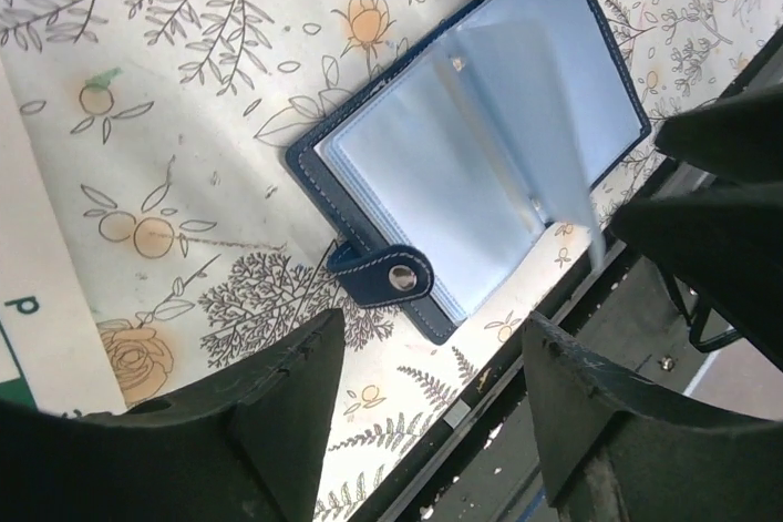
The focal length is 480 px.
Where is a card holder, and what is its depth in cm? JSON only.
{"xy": [453, 161], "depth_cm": 18.8}
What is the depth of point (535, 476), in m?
0.27
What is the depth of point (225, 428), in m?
0.07
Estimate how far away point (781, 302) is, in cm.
12.7
